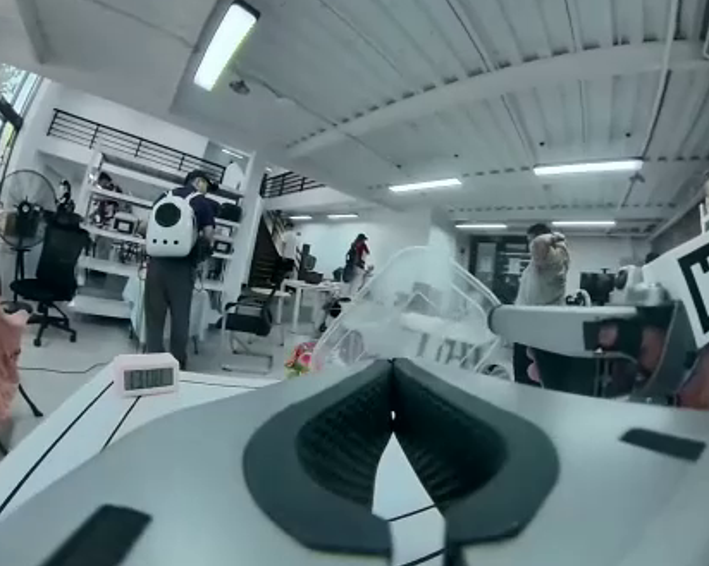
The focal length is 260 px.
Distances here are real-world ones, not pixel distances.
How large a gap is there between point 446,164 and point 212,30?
344.9 cm

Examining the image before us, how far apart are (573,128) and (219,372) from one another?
14.424ft

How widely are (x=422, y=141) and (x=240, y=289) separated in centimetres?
336.5

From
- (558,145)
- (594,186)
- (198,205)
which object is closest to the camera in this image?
(198,205)

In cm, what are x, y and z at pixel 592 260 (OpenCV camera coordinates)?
(475.3, -28.1, 392.9)

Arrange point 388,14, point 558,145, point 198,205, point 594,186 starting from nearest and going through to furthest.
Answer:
point 388,14 → point 198,205 → point 558,145 → point 594,186

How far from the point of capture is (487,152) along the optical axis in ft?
9.626

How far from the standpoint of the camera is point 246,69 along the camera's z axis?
2085 millimetres

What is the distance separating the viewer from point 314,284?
431.0 cm

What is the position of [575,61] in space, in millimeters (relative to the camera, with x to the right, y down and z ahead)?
(1629, -1629, 1068)

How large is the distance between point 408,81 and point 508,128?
1316 millimetres

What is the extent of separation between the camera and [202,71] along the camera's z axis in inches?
66.02

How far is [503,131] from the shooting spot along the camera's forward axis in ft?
7.818

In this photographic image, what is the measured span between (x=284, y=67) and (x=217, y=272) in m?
3.009

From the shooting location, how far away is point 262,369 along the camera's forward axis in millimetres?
2547

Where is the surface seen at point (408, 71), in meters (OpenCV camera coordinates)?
(0.444, -1.912, 1.838)

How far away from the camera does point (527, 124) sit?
214.0 cm

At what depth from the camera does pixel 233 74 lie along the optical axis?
217.8cm

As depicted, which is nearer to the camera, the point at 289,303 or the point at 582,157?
the point at 582,157

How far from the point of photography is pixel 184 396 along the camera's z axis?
539 millimetres

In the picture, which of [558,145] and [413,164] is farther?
[413,164]

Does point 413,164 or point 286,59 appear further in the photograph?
point 413,164

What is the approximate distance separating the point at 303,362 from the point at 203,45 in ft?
9.052
